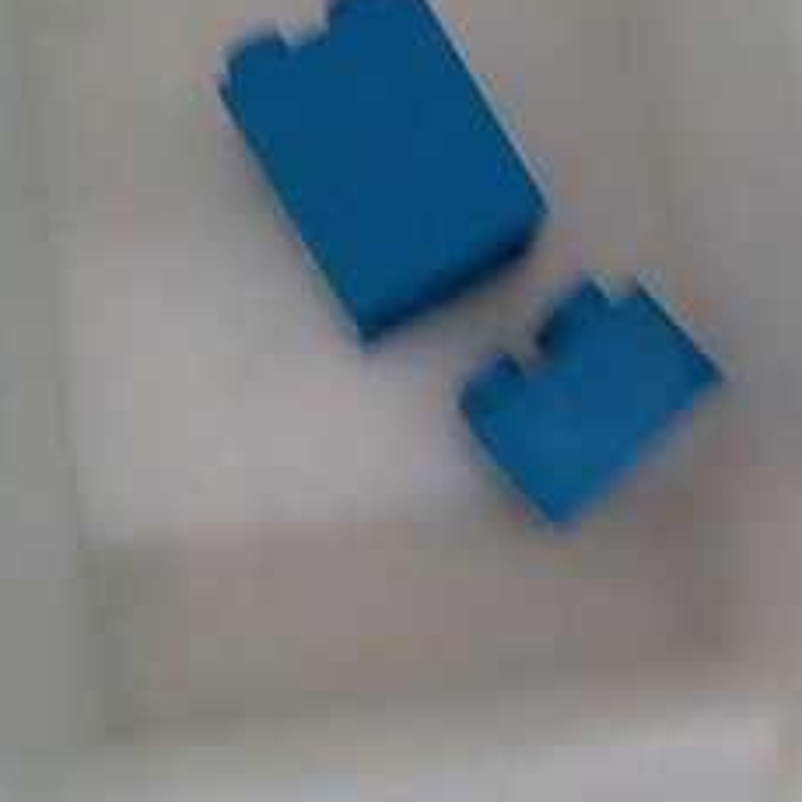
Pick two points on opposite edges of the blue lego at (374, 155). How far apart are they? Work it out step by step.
Actual size ≈ 3.1 cm
Endpoints: (286, 205), (481, 95)
Size in pixels = sqrt((481 - 286)^2 + (205 - 95)^2) = 224 px
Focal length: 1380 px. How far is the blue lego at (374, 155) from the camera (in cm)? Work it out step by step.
Distance = focal length * actual size / size in pixels = 1380 * 3.1 / 224 = 19.1 cm
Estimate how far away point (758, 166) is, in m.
0.173
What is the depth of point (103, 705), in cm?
21.0
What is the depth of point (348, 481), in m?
0.217
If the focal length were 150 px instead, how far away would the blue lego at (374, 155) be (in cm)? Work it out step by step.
Distance = focal length * actual size / size in pixels = 150 * 3.1 / 224 = 2.1 cm
